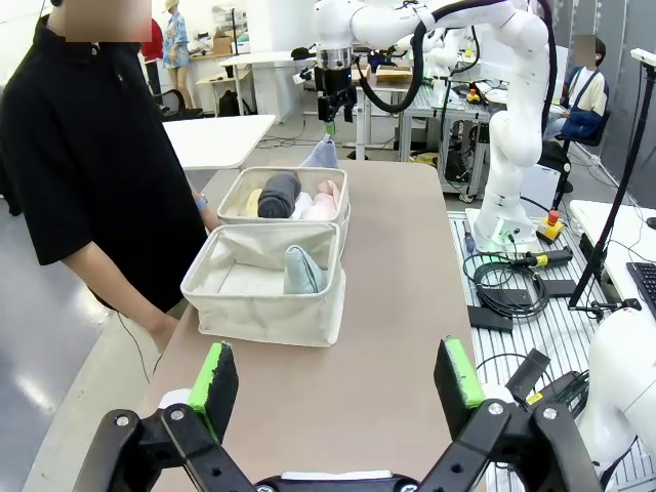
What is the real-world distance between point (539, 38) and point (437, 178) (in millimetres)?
587

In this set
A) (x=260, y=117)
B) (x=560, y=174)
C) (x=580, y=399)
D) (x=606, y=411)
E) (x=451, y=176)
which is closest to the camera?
(x=606, y=411)

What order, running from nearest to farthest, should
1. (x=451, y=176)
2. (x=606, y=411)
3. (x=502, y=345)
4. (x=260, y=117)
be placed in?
(x=606, y=411) < (x=502, y=345) < (x=260, y=117) < (x=451, y=176)

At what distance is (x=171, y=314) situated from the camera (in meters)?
0.92

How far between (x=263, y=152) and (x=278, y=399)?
3618mm

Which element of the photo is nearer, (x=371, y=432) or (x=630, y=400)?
(x=630, y=400)

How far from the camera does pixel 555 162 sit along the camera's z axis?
214.6cm

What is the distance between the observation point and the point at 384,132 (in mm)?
3945

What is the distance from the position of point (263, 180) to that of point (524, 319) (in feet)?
2.59

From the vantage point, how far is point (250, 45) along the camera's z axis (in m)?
3.73

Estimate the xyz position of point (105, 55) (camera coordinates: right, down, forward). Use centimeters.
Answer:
(-42.7, -37.7, 55.8)

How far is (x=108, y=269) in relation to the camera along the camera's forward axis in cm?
65.5

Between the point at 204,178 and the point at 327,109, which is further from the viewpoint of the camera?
the point at 204,178

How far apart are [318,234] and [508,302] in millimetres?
551

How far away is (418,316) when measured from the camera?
2.396ft

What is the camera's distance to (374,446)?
0.53 meters

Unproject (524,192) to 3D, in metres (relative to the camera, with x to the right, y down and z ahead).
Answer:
(1.381, -0.406, 2.312)

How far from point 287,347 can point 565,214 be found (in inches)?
109.33

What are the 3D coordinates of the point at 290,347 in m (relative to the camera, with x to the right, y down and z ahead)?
(-0.067, 0.184, 0.681)

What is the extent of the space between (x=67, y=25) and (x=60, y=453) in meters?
1.73

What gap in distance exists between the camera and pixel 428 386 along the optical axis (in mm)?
603

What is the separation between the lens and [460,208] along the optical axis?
2703 millimetres

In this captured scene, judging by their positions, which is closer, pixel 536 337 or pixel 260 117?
pixel 536 337
